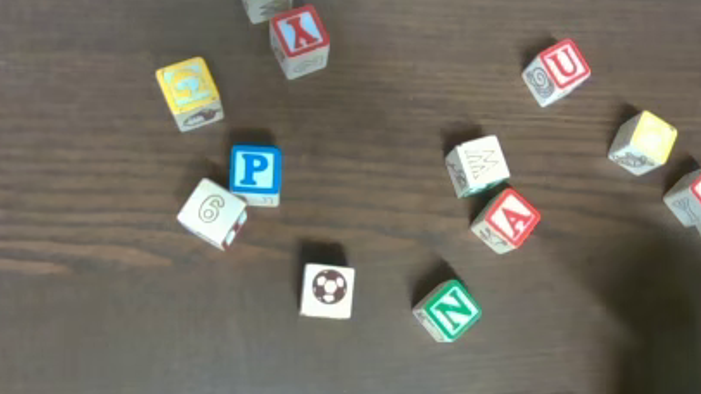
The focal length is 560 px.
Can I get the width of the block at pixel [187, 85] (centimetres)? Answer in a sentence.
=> Side to side, the width of the block at pixel [187, 85] is about 3.0 cm.
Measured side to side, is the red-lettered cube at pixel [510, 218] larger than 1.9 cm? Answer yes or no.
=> yes
